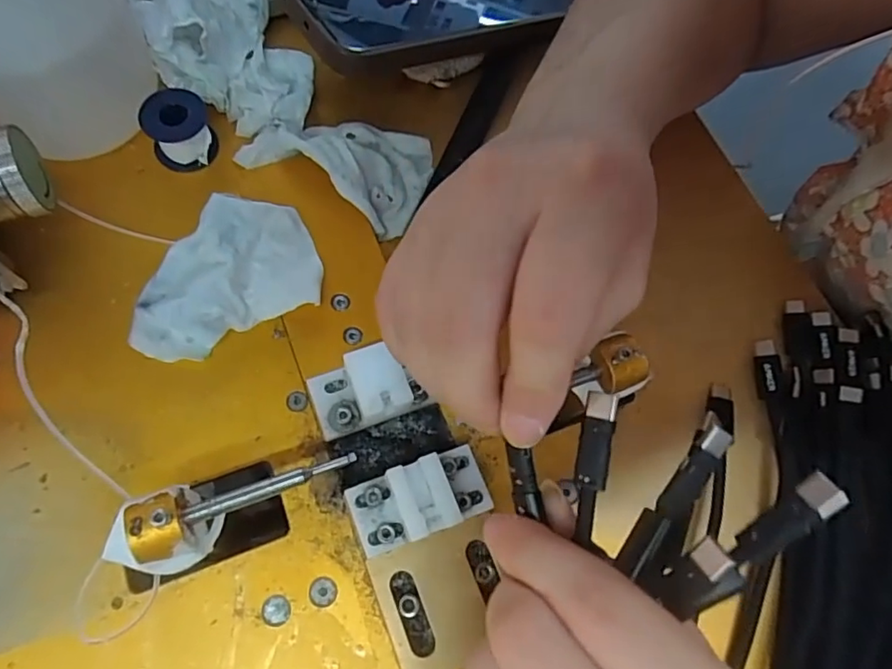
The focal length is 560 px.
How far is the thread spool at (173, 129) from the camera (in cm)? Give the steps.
Opposite edges: (177, 88), (177, 171)
True size ≈ 3.9 cm
Size in pixels = 171 − 88 = 83 px
Distance from the camera = focal length × true size / size in pixels = 560 × 3.9 / 83 = 26.3 cm
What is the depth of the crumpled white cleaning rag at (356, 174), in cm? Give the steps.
Opposite edges: (263, 128), (415, 211)
True size ≈ 8.3 cm
Size in pixels = √((415 − 263)² + (211 − 128)²) = 173 px
Distance from the camera = focal length × true size / size in pixels = 560 × 8.3 / 173 = 26.9 cm
